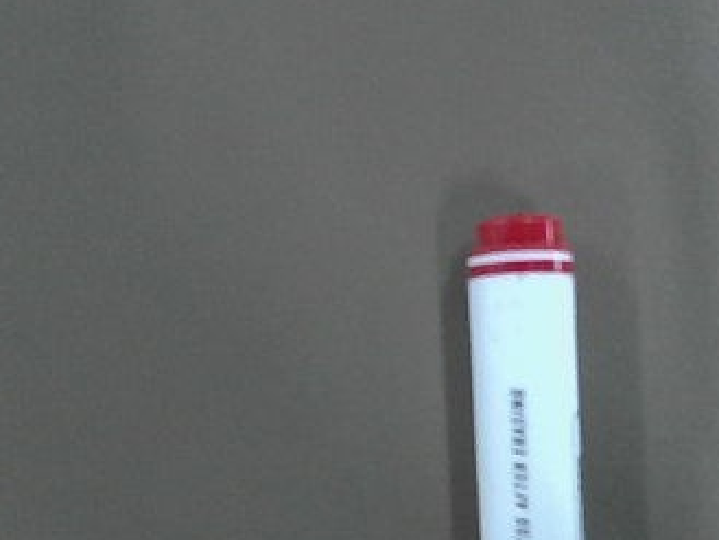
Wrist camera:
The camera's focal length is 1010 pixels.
Give me the range from the camera to pixel (584,392). Answer: Pixel (584,392) sits about 155 millimeters away.
What's the straight distance from pixel (411,22) over to pixel (584,392)? Answer: The distance is about 64 millimeters.
At what distance from the camera does pixel (136,477) appear? Answer: 160 millimeters from the camera.
